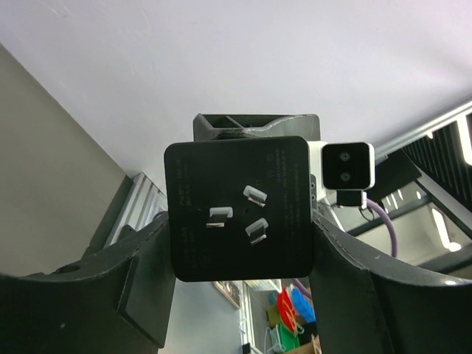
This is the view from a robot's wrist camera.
The real width of the small black cube adapter @ (223, 175) is roughly 5.9 cm.
From the viewpoint of this photo, the small black cube adapter @ (223, 175) is 11.8 cm away.
